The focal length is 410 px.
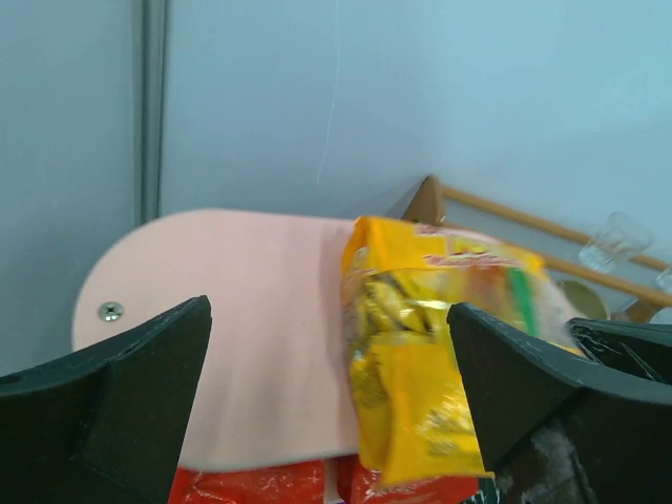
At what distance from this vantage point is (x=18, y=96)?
0.288m

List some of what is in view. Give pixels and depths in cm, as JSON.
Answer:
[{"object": "board", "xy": [231, 335], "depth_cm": 25.3}, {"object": "bag", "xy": [429, 356], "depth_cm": 22.5}]

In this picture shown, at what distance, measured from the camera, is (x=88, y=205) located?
44.8 cm

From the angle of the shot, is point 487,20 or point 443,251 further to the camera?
point 487,20

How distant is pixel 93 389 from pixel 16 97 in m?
0.312

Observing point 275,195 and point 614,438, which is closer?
point 614,438

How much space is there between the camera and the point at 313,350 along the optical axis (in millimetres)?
265

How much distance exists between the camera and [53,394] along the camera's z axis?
6.3cm

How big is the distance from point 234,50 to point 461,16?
257mm

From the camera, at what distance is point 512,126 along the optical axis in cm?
52.9

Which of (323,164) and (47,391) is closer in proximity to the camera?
(47,391)

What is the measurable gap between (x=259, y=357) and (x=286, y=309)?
0.041 m

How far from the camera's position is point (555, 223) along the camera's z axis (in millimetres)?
641

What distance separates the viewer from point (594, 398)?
71 millimetres

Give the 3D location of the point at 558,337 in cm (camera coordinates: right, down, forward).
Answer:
(13.7, 5.1, 25.2)

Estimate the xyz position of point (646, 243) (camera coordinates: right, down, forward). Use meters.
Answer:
(0.418, -0.017, 0.548)

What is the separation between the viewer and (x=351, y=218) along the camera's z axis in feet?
2.136

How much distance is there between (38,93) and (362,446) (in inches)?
13.56
